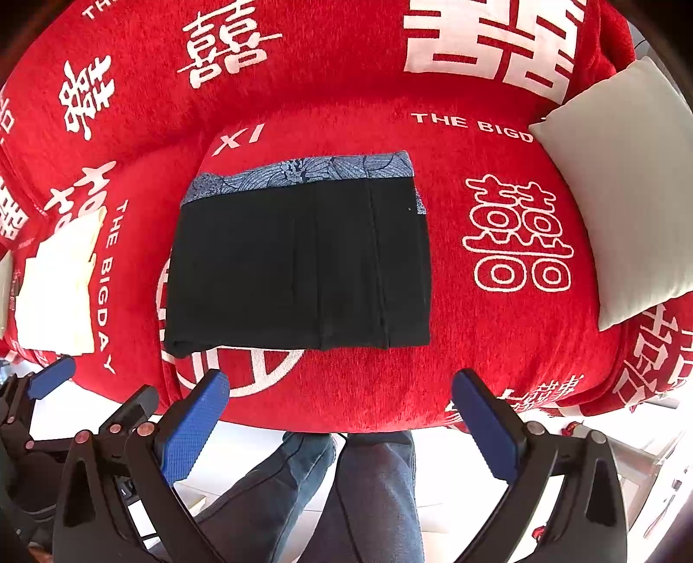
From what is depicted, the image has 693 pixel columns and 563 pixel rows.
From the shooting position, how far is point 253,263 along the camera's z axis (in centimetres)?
24.7

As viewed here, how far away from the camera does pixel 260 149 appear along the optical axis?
0.368m

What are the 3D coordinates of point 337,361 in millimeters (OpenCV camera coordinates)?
(-5, 74, 292)

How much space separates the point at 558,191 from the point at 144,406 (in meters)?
0.549

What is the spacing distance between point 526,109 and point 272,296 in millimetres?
533

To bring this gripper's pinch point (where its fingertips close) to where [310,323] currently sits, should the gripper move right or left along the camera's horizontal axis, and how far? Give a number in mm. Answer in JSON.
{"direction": "left", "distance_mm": 28}

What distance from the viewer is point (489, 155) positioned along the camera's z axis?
319 millimetres

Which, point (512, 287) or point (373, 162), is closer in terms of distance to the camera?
point (373, 162)

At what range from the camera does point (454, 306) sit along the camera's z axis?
0.931 ft

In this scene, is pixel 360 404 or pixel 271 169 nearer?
pixel 271 169

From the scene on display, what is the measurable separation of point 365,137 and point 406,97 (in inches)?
4.99

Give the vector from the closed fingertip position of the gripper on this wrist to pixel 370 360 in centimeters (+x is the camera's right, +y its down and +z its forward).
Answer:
(3.1, 3.5, 15.9)

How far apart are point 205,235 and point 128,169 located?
0.427m

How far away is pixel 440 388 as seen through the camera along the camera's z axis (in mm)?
286

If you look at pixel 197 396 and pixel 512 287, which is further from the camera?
pixel 512 287

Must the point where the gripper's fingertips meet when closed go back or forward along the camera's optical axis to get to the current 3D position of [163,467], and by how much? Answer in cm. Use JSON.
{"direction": "back", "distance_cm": 7.3}

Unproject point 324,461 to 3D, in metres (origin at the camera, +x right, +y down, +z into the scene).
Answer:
(-0.042, 0.406, 0.564)

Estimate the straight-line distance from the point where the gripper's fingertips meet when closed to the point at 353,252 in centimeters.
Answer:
13.2

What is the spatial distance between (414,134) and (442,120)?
68 millimetres

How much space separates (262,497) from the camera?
0.339 metres

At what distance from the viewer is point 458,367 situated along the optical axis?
278 mm

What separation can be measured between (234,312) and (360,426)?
0.211 m

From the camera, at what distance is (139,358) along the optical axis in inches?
13.01

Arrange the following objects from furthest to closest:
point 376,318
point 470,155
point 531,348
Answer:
point 470,155, point 531,348, point 376,318

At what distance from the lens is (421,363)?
0.283 meters

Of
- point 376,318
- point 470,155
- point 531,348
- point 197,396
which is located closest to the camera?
point 197,396

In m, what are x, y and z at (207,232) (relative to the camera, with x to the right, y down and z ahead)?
(-0.144, -0.068, 0.255)
